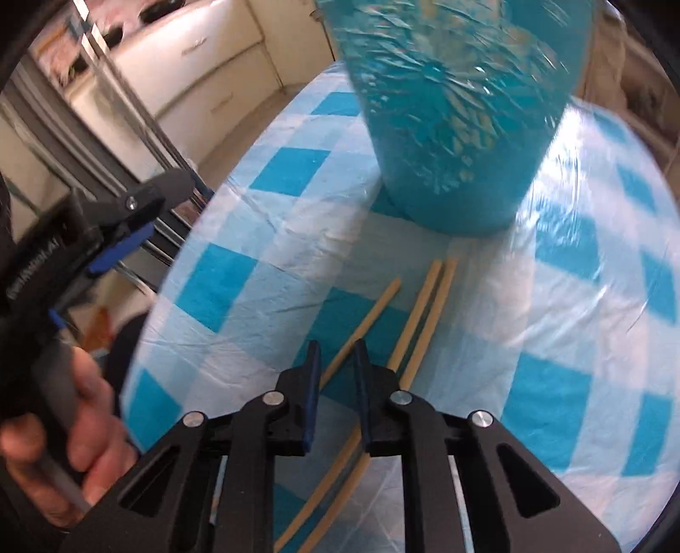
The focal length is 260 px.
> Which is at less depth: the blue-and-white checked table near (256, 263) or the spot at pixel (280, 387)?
the spot at pixel (280, 387)
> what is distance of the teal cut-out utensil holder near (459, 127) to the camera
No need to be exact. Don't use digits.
seven centimetres
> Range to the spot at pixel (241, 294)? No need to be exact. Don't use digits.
fourteen centimetres
